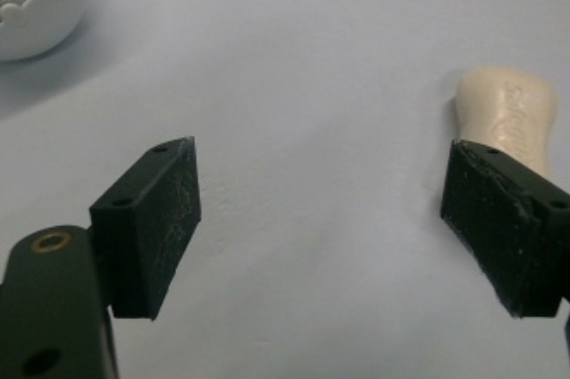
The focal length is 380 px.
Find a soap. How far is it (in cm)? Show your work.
Pixel: (508, 116)
Endpoints: (457, 89), (550, 130)
Size in pixels = √((550 − 457)² + (130 − 89)²) = 102 px
Actual size ≈ 4.8 cm
Depth = focal length × actual size ÷ size in pixels = 380 × 4.8 ÷ 102 = 17.9 cm
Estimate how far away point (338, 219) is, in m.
0.186
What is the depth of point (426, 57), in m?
0.226
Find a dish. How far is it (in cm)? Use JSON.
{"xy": [2, 9], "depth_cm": 15.9}
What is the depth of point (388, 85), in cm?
21.7
